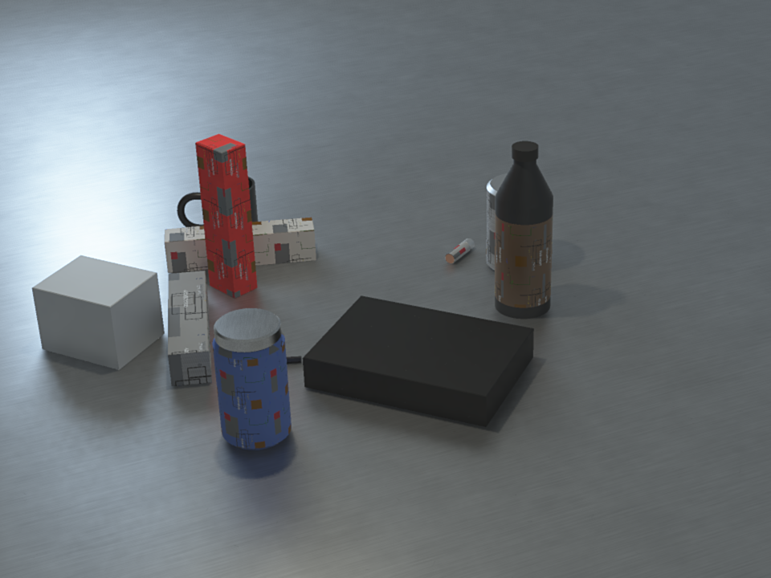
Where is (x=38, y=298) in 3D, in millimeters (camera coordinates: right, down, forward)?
(-389, 10, 1596)

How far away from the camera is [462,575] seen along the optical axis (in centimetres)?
126.3

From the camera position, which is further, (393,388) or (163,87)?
(163,87)

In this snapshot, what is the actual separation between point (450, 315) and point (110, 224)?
1.847 ft

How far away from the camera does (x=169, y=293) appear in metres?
1.656

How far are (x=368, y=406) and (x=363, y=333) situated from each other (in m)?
0.096

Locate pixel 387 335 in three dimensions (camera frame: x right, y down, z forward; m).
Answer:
(0.002, 0.052, 1.560)

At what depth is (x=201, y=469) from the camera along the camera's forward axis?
4.650 feet

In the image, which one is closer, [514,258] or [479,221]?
[514,258]

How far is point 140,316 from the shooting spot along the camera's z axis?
5.261 feet

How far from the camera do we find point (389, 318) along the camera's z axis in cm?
159.4

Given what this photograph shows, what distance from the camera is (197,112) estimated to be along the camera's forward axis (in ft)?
7.458

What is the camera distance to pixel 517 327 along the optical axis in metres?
1.568

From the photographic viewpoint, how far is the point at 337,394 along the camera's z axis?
1.530 metres

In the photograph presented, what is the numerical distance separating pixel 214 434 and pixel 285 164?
694mm

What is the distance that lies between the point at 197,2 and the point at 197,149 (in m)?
1.212

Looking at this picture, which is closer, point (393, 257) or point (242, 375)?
point (242, 375)
